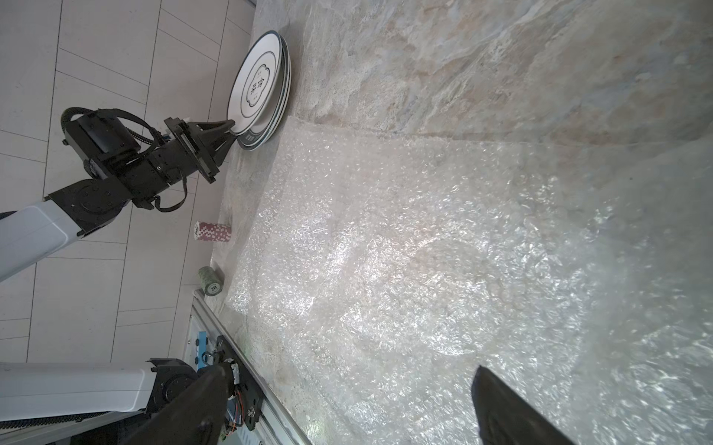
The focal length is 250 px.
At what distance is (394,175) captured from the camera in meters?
0.296

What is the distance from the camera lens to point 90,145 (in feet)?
1.159

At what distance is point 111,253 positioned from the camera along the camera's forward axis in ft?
1.954

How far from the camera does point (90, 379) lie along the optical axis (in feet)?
1.150

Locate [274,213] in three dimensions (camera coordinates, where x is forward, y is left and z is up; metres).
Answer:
(0.470, 0.139, 0.028)

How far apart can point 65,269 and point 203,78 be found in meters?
0.519

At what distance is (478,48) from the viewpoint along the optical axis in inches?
9.60

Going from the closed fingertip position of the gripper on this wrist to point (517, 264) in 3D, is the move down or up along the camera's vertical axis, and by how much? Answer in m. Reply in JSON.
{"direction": "up", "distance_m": 0.024}

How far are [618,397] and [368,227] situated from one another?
23.9 centimetres

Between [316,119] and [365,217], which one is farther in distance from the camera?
[316,119]

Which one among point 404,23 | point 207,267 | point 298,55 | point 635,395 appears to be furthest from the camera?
point 207,267

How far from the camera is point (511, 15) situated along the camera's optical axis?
22.6 cm

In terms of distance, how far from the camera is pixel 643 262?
6.29 inches

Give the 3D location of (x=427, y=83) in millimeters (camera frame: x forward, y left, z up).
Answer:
(277, -87, 151)

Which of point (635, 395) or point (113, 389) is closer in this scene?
point (635, 395)

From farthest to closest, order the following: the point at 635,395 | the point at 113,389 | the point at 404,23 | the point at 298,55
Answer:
the point at 298,55 > the point at 113,389 > the point at 404,23 > the point at 635,395

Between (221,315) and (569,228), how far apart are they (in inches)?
25.96

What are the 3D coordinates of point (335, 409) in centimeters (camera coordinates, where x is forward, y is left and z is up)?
(32.5, 1.7, -21.9)

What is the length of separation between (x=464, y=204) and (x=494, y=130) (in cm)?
6.6

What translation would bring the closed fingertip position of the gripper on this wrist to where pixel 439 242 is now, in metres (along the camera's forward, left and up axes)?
(0.156, -0.090, 0.039)

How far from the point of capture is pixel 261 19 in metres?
0.597

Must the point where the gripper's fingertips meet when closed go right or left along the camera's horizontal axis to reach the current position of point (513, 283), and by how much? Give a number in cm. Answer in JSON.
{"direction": "right", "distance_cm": 13.5}

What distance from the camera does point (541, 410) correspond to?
187 millimetres

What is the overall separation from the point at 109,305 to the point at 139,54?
0.557 metres

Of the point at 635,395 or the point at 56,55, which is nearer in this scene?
the point at 635,395

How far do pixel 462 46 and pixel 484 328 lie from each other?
258 millimetres

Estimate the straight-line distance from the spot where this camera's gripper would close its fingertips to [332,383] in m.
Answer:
0.277
